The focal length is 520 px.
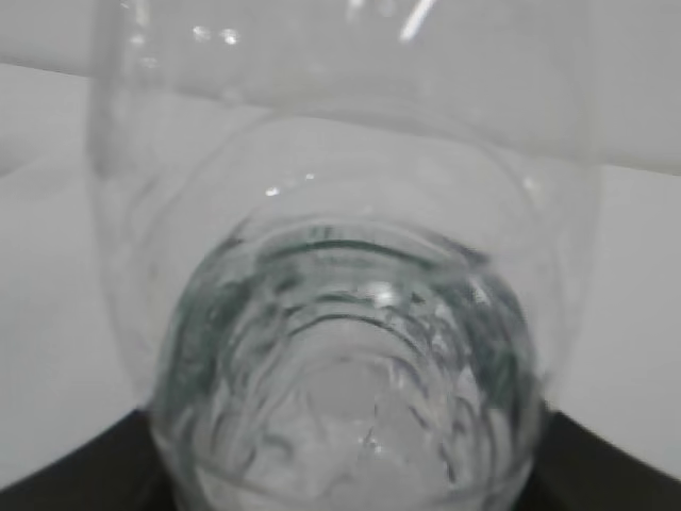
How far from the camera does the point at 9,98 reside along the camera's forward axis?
605mm

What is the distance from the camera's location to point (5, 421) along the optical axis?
9.82 inches

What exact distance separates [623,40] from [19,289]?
0.43m

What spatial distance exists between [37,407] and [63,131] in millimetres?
350

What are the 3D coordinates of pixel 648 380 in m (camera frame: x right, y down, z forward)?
(0.144, 0.068, 0.249)

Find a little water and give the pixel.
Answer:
(351, 416)

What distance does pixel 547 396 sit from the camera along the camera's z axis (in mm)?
248

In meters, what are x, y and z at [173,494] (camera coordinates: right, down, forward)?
(-0.023, 0.036, 0.073)

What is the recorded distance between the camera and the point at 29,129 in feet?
1.73

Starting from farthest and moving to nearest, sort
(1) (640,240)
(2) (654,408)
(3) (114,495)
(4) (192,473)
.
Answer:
(1) (640,240) → (2) (654,408) → (4) (192,473) → (3) (114,495)

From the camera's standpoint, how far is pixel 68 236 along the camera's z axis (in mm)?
375

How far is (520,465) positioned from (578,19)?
38.2cm

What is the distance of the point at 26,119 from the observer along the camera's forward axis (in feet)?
1.79

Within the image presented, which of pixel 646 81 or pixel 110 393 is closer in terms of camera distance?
pixel 110 393

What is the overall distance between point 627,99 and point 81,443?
41.4cm

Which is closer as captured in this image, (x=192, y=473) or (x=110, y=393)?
(x=192, y=473)

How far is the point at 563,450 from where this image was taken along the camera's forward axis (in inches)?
2.81

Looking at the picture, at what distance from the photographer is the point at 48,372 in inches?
10.76
